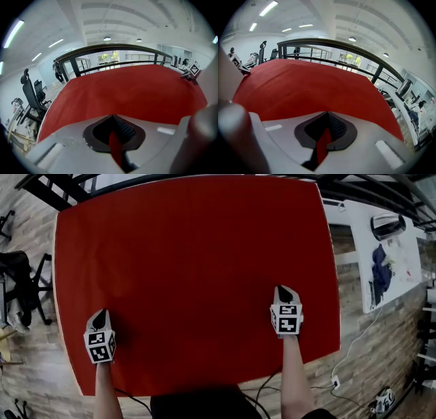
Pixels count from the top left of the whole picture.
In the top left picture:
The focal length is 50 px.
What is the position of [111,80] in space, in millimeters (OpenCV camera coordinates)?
(6, -48, 284)

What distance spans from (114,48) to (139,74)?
0.410 m

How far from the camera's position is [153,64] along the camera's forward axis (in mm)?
628

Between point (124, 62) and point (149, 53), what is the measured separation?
596.2cm

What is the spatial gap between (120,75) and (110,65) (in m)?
0.337

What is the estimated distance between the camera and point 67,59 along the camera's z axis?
0.387 m

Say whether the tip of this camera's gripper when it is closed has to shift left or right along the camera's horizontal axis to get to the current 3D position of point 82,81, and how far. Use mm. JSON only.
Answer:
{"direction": "left", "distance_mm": 195}

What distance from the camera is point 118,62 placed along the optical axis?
61.5 cm

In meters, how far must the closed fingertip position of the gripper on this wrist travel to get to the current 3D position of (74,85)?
0.318

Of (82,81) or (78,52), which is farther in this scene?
(78,52)

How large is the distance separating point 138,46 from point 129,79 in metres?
0.648

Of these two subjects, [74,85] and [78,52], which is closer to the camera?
[74,85]

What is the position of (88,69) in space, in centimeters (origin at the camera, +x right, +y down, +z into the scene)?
(-25.6, -21.7, 53.5)

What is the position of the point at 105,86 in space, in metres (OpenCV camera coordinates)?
(-0.025, -0.012, 0.239)

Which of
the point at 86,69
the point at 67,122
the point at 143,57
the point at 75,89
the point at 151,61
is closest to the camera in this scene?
the point at 67,122

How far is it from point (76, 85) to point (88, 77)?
11.6cm

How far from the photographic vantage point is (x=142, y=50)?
58.4cm

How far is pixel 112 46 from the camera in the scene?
1.521 feet

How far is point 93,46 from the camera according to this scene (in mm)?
410

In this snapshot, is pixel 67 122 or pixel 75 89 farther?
pixel 75 89

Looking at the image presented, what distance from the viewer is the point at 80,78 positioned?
0.376 meters

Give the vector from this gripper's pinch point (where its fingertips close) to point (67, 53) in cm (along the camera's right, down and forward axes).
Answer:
(-42.4, -39.7, 24.7)

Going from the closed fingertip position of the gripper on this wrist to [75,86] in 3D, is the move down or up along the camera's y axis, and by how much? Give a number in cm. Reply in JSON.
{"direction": "up", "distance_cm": 6.9}

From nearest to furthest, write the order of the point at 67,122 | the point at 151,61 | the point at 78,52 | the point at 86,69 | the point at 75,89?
1. the point at 67,122
2. the point at 75,89
3. the point at 78,52
4. the point at 86,69
5. the point at 151,61

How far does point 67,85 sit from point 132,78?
447 millimetres

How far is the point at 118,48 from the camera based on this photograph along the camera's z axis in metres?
0.497

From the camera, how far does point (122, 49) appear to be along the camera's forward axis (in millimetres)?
513
